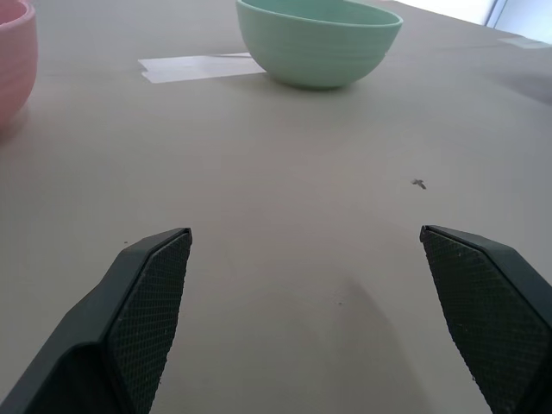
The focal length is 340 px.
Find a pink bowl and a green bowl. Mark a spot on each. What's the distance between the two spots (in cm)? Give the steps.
Pink bowl: at (15, 54), depth ≈ 17.5 cm
Green bowl: at (316, 40), depth ≈ 25.0 cm
Gap across the image ≈ 17.2 cm
Depth gap = 25.0 - 17.5 = 7.5 cm
Total distance = √(gap across the image² + depth gap²) = √(17.2² + 7.5²) = 18.8 cm
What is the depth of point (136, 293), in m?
0.066
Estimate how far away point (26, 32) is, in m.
0.176
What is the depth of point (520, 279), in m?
0.066
